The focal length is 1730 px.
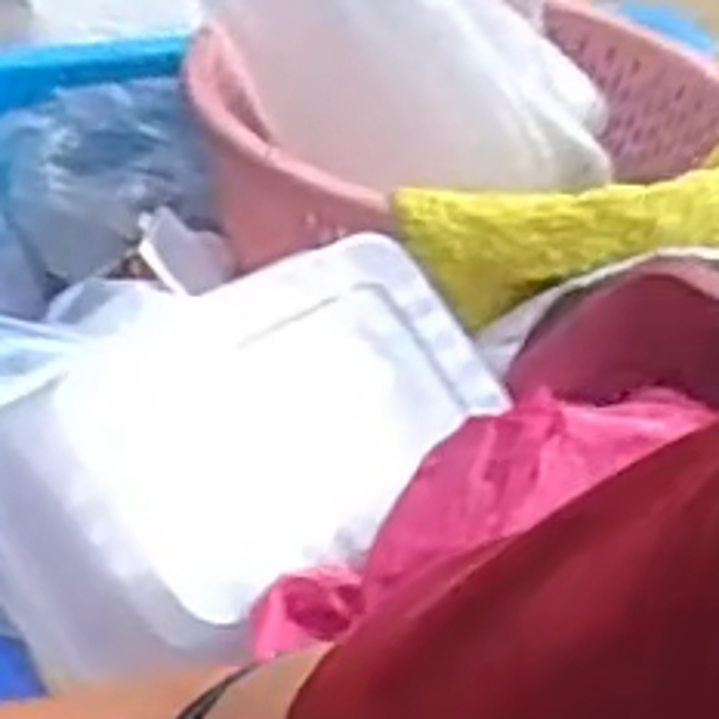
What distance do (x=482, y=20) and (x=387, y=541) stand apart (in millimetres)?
365

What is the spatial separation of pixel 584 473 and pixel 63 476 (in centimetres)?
18.5

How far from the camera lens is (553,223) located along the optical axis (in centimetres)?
79.4

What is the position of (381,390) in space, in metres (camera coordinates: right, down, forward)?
(0.008, 0.012, 0.687)

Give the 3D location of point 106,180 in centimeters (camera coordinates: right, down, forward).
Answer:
(-15.1, -10.6, 103.3)

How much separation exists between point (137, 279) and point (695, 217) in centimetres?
26.3

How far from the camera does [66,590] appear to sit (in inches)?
24.15

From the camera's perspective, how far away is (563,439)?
602 millimetres

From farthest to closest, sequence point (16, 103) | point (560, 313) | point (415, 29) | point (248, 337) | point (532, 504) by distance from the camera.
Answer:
1. point (16, 103)
2. point (415, 29)
3. point (560, 313)
4. point (248, 337)
5. point (532, 504)

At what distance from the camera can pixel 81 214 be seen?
98.4 cm

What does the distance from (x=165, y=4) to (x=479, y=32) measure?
593mm

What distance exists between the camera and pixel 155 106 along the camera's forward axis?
41.49 inches

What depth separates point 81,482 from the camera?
0.615 m

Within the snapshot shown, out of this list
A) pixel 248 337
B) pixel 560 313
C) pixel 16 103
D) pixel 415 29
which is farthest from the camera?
pixel 16 103

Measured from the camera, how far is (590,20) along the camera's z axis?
104.7 cm

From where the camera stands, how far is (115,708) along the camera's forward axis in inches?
14.50

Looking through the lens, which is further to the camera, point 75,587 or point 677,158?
point 677,158

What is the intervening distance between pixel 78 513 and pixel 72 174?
0.437m

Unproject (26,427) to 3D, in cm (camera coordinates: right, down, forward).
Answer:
(-12.2, 2.4, 62.6)

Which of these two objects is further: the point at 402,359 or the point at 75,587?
the point at 402,359

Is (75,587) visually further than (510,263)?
No

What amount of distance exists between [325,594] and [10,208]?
48.1 cm

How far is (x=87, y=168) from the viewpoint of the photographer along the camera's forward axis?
3.375 ft
